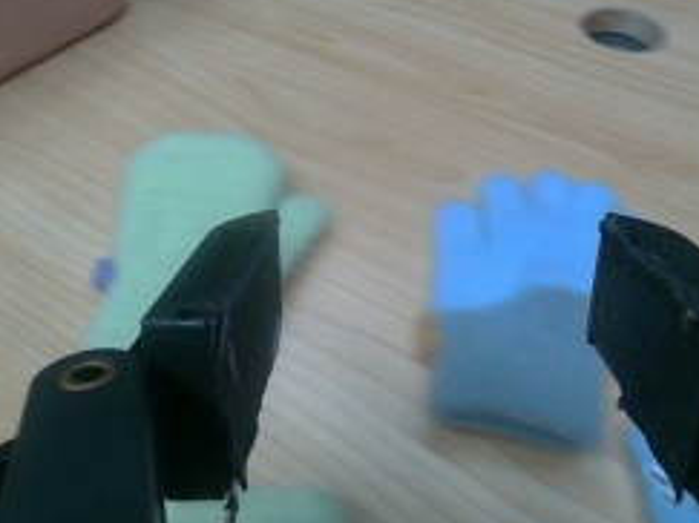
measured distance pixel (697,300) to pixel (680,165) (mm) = 253
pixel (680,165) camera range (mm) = 291
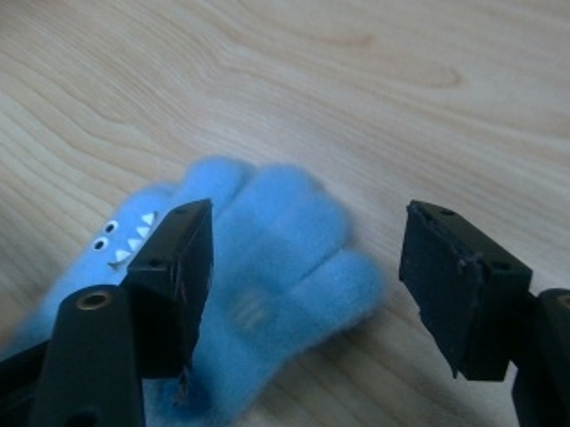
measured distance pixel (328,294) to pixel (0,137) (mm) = 167
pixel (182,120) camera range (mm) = 164
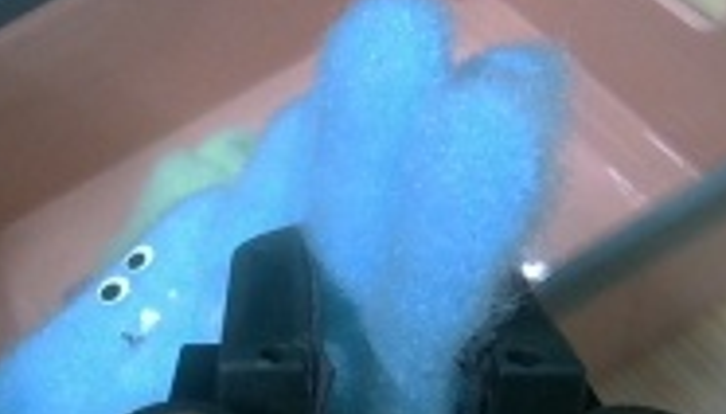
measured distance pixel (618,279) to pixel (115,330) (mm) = 116
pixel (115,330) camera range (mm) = 107
